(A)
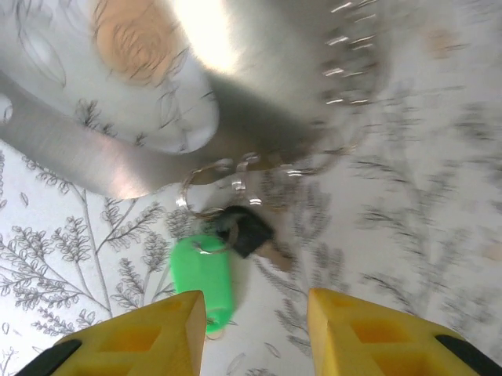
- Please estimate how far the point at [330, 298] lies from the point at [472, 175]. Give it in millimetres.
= 92
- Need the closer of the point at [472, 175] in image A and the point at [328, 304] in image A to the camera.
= point at [328, 304] in image A
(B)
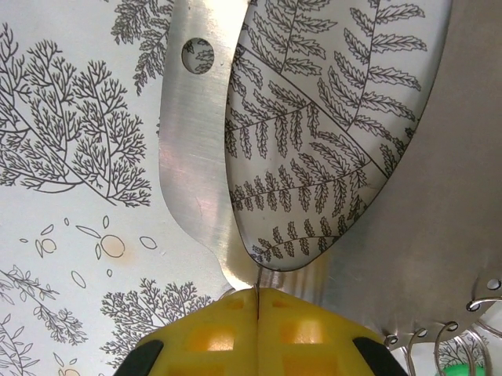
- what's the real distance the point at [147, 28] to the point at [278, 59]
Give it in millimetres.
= 38
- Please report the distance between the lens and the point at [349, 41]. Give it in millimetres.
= 80
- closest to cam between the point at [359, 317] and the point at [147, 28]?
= point at [147, 28]
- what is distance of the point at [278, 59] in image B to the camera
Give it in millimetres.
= 84
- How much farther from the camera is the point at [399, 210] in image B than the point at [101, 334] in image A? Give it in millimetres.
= 26
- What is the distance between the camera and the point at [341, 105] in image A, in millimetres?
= 113
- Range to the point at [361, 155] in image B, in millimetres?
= 89
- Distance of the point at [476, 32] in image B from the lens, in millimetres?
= 76
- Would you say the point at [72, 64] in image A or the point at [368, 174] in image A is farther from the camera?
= point at [368, 174] in image A
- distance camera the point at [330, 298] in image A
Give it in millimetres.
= 81
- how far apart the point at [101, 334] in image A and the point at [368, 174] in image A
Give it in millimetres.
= 104
